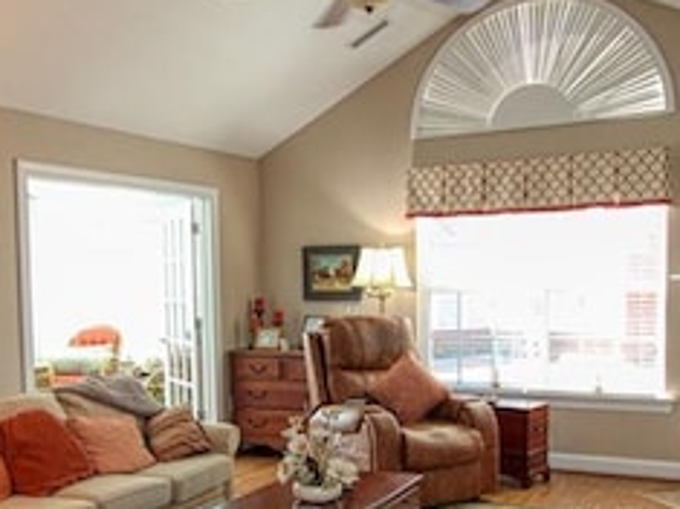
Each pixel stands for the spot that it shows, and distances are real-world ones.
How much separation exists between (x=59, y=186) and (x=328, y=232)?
242 centimetres

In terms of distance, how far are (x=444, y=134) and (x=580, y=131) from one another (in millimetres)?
1017

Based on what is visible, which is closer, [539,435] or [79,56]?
[79,56]

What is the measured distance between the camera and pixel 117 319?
817cm

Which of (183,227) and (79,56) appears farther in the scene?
(183,227)

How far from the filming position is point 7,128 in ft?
17.3

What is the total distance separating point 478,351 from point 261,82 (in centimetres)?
260

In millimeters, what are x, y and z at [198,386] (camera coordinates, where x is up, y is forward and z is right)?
(-1065, 7029, -1141)

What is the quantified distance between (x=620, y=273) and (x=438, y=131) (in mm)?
1736

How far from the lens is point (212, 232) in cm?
707

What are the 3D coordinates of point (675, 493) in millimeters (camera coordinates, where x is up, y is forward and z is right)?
(-1571, 5824, 2176)

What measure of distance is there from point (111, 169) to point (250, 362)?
1.97 meters

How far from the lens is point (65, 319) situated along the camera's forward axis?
26.3 feet

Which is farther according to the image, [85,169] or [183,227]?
[183,227]

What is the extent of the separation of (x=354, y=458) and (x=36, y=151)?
9.33 ft

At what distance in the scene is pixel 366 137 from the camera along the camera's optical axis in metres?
7.30

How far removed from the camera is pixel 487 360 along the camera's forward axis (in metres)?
6.94

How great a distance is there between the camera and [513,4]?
6.73 metres

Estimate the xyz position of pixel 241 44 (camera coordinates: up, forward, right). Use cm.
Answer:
(133, 593, -65)

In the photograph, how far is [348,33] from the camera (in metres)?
6.50

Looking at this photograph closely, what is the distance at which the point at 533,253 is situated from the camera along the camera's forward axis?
6790mm
